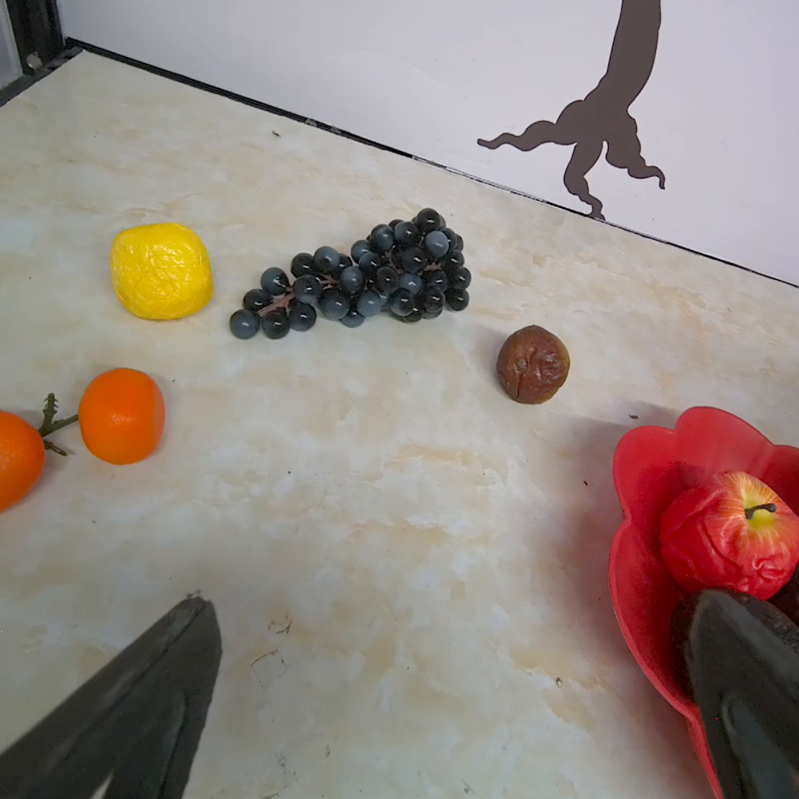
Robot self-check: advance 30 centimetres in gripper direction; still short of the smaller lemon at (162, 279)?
nope
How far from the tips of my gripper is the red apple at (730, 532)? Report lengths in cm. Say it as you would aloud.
twenty-four centimetres
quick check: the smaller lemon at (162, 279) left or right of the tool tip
left
